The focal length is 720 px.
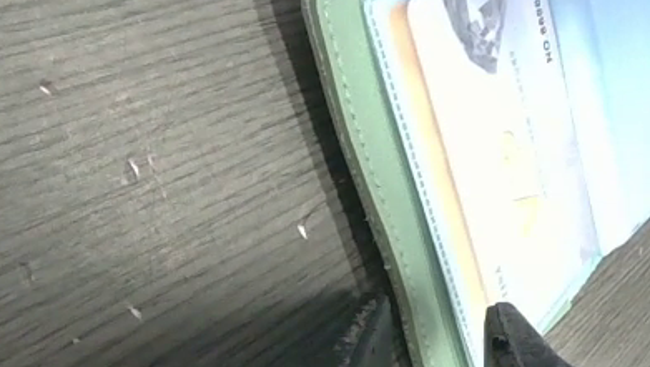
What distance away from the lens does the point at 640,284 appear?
0.231 metres

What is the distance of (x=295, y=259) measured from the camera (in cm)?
13.7

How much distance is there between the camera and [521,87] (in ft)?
0.549

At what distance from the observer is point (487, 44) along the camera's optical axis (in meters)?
0.159

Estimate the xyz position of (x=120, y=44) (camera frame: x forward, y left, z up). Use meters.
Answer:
(0.115, 0.030, 0.021)

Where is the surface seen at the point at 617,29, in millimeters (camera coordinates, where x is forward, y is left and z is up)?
(196, -83, 44)

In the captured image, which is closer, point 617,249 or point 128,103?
point 128,103

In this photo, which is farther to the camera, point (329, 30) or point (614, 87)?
point (614, 87)

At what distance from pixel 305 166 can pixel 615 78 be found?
10.8cm

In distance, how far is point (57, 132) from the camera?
0.110 m

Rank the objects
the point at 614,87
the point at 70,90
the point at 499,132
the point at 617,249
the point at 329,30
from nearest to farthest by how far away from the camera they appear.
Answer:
the point at 70,90
the point at 329,30
the point at 499,132
the point at 614,87
the point at 617,249

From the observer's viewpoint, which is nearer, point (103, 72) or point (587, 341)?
point (103, 72)

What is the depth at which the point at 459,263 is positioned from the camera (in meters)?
0.156

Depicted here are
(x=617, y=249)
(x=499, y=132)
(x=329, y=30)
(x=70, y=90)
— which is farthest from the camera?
(x=617, y=249)

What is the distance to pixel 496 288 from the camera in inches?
6.47

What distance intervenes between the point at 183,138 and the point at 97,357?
0.037 meters

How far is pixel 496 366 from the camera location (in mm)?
105

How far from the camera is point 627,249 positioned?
0.224m

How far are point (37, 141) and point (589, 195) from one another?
140 mm

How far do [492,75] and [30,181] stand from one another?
0.098m

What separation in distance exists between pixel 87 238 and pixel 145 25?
3.4 centimetres

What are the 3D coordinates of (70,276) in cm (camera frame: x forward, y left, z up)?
(11.1, 3.6, -1.4)

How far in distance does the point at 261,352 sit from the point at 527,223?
0.247ft
